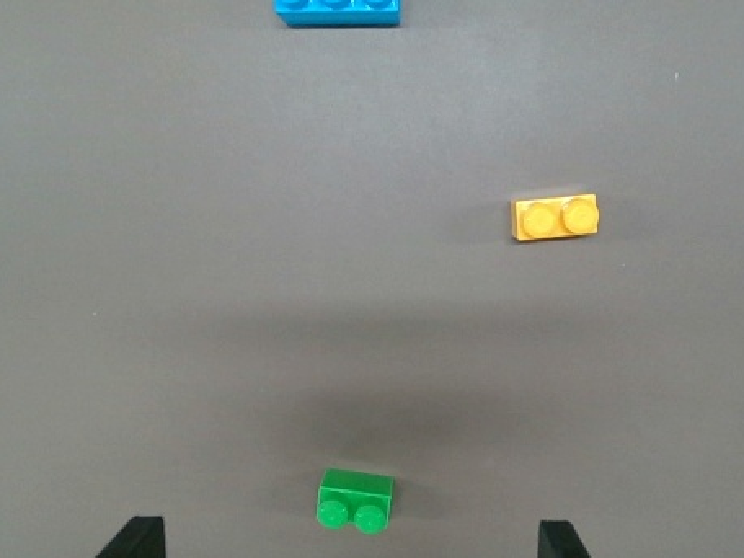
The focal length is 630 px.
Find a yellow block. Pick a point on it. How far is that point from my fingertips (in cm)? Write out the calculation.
Where the fingertips would meet: pixel (355, 533), depth ≈ 16.4 cm
Yellow block: pixel (544, 217), depth ≈ 48.5 cm
Forward = object depth − fingertip depth = 48.5 − 16.4 = 32.1 cm
Right of the fingertips ≈ 12.5 cm
Down from the fingertips ≈ -12.1 cm
Distance = √(forward² + right² + down²) = √(32.1² + 12.5² + (-12.1)²) = 36.5 cm
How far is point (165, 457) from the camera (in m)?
0.583
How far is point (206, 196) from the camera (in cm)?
53.6
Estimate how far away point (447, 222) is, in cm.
53.4
